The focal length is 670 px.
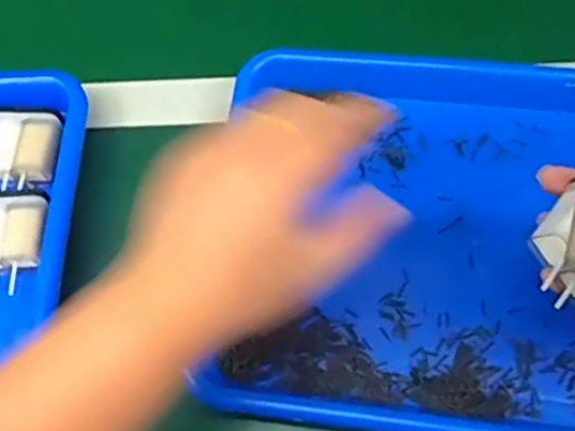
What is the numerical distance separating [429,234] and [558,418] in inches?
5.19

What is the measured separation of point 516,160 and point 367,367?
0.174 meters

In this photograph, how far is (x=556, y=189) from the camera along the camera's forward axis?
0.359m

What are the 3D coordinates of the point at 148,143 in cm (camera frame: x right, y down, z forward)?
(-10.1, -5.2, 49.2)

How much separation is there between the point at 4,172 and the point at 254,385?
22.1cm

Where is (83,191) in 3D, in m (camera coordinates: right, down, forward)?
(-0.147, -0.017, 0.482)

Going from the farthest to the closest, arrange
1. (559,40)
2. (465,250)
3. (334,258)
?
(559,40) → (465,250) → (334,258)

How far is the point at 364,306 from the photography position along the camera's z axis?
41.6 cm

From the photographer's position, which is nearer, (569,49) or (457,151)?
(457,151)

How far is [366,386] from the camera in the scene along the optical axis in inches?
15.57

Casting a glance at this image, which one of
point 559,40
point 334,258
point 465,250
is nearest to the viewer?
point 334,258

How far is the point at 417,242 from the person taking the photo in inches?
17.01

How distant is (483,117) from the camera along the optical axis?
1.527 feet

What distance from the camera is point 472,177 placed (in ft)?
1.479

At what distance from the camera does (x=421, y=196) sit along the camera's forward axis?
44.7 centimetres

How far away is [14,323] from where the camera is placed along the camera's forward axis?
0.410 metres

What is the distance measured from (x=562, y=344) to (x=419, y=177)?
5.38 inches

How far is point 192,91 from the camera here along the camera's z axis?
0.490m

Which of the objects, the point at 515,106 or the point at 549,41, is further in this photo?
the point at 549,41

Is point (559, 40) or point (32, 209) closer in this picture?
point (32, 209)

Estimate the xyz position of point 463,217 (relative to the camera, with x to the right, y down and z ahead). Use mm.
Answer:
(114, 2, 438)

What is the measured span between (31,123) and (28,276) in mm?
107

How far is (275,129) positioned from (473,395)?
8.32 inches
